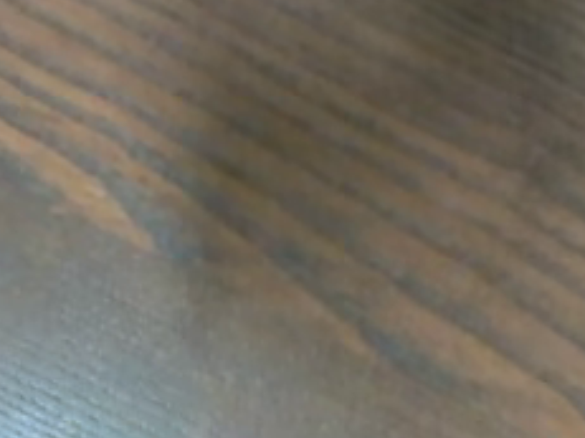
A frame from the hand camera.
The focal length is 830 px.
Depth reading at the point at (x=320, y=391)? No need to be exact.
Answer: about 25 cm
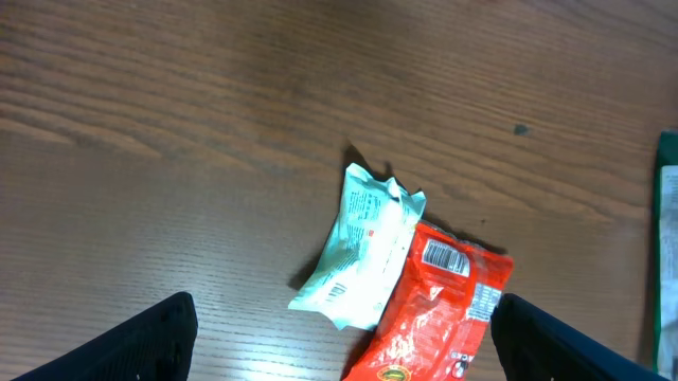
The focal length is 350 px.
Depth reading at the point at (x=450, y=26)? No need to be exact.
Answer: about 31 cm
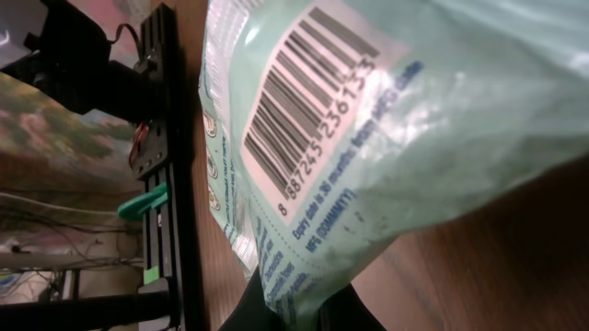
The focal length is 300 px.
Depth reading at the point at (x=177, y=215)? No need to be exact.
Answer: about 32 cm
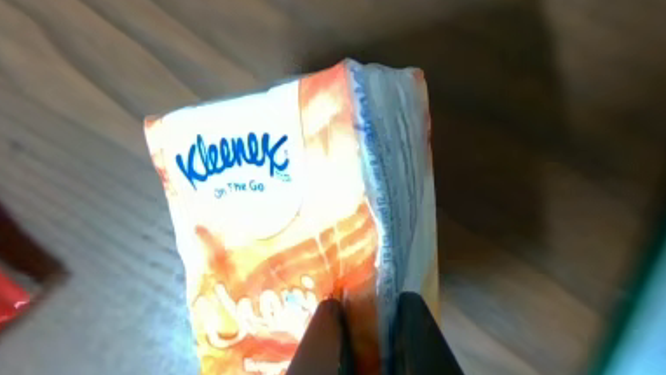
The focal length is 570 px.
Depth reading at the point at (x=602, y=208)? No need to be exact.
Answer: about 13 cm
